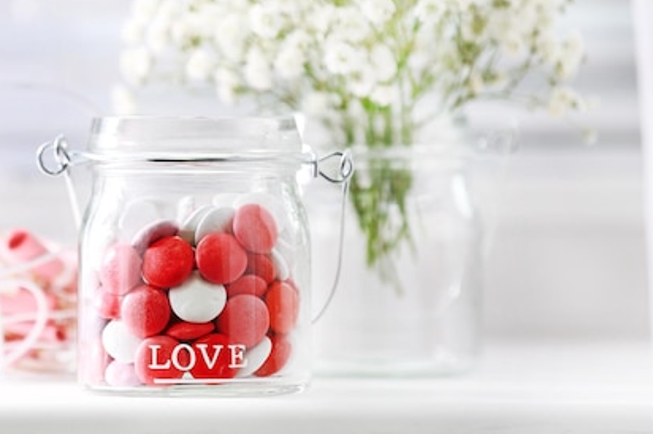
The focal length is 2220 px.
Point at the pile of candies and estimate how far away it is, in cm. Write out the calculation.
Position in the image: (195, 298)
Opposite edges: (81, 363), (287, 244)
Apparent size = √((287 − 81)² + (363 − 244)²) = 238 px
Real size ≈ 7.6 cm
Depth = focal length × real size / apparent size = 2220 × 7.6 / 238 = 70.9 cm
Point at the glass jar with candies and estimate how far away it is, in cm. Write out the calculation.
Position in the image: (195, 257)
Opposite edges: (186, 118), (202, 393)
Apparent size = √((202 − 186)² + (393 − 118)²) = 275 px
Real size ≈ 8.9 cm
Depth = focal length × real size / apparent size = 2220 × 8.9 / 275 = 71.8 cm
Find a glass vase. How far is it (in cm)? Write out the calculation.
Position in the image: (403, 266)
Opposite edges: (389, 374), (417, 146)
Apparent size = √((417 − 389)² + (374 − 146)²) = 230 px
Real size ≈ 8.1 cm
Depth = focal length × real size / apparent size = 2220 × 8.1 / 230 = 78.2 cm
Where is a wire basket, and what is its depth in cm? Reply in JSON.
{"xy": [5, 257], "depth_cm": 79.5}
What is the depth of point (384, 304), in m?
0.784
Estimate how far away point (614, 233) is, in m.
0.901
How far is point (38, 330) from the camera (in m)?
0.776
